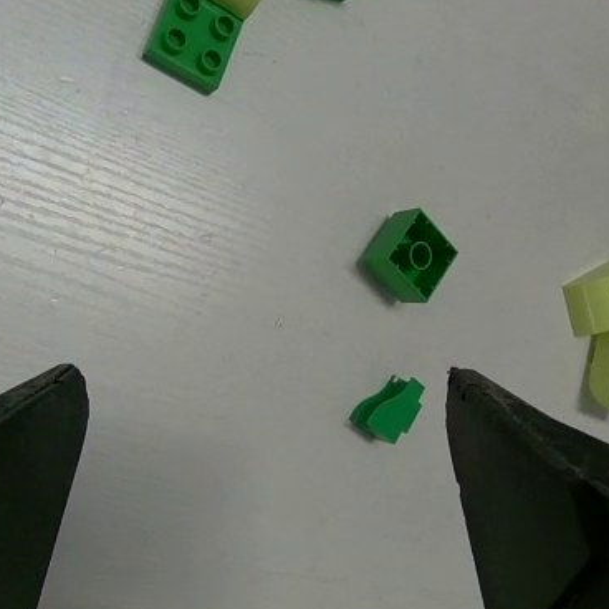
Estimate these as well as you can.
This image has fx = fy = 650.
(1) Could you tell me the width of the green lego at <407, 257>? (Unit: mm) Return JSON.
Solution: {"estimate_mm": 37}
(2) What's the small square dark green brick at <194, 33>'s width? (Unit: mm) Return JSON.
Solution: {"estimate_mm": 31}
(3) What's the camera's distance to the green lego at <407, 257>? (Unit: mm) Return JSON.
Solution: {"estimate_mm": 297}
